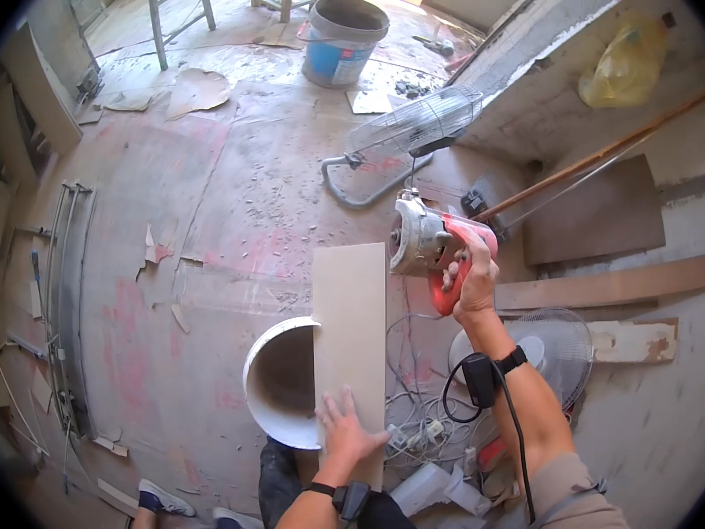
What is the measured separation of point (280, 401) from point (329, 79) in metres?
1.154

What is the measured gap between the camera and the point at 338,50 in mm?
771

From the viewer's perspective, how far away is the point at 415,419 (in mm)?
907

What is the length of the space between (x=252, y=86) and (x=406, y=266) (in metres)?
1.015

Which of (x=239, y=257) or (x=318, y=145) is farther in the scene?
(x=318, y=145)

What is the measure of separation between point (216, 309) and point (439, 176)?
3.307 feet

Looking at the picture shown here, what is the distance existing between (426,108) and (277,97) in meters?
0.579

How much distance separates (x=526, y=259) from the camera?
3.763 ft

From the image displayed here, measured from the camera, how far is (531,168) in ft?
3.866

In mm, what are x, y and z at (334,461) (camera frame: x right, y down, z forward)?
(-33, 336, 375)

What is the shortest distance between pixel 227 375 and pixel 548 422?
871 millimetres

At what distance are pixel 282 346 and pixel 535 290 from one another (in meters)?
0.966

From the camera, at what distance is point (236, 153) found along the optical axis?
85.5 centimetres

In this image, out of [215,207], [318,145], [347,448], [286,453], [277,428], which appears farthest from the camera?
[318,145]

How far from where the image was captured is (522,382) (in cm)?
27.1

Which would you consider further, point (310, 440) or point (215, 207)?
point (215, 207)

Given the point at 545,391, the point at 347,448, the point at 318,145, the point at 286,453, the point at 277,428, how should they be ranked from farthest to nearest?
the point at 318,145 → the point at 286,453 → the point at 277,428 → the point at 347,448 → the point at 545,391

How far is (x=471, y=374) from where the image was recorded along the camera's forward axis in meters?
0.296

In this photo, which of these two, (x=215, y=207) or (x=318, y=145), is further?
(x=318, y=145)

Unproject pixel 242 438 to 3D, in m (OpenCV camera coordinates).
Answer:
(-0.380, 0.597, 0.738)

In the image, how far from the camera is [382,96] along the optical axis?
3.395ft

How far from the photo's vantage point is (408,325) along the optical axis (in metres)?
0.960

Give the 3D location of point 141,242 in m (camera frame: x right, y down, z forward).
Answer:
(-0.703, -0.068, 0.702)
